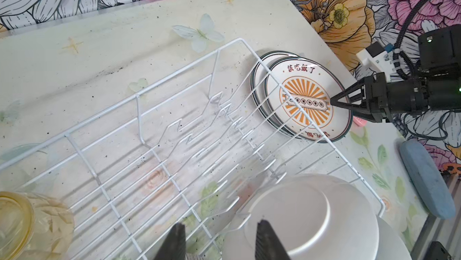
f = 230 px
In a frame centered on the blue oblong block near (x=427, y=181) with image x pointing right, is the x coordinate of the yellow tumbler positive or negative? Negative
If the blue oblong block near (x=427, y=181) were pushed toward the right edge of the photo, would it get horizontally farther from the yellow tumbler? Yes
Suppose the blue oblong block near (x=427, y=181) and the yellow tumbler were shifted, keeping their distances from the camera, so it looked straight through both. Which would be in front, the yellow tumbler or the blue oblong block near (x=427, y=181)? The yellow tumbler
